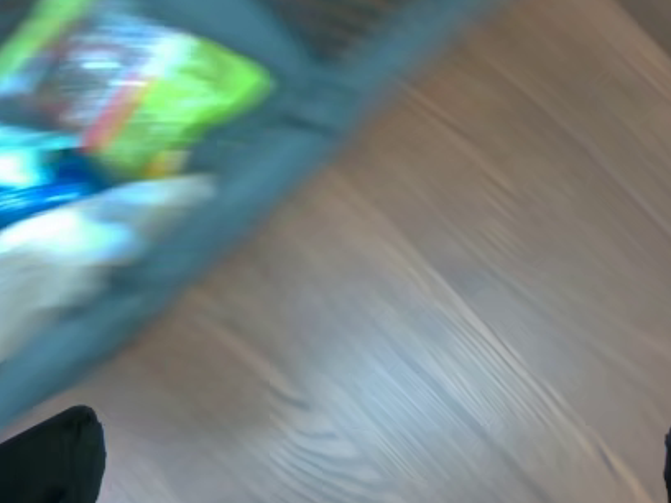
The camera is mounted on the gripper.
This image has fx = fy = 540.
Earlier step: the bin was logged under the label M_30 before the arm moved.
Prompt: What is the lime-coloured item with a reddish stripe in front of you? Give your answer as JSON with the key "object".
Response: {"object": "packet"}

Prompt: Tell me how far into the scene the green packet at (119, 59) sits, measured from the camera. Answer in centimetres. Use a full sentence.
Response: Along the camera's viewing axis, the green packet at (119, 59) is 44.7 cm out.

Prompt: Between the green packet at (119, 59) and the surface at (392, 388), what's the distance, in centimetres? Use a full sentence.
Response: distance from the green packet at (119, 59) to the surface at (392, 388) is roughly 35.6 cm

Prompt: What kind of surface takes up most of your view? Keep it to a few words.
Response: A brown wood-grain surface

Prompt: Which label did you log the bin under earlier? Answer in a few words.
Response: Label M_30

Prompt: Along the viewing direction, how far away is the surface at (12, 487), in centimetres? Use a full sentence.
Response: The distance between the lens and the surface at (12, 487) is 7.8 cm.

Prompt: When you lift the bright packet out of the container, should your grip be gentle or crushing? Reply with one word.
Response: Gentle

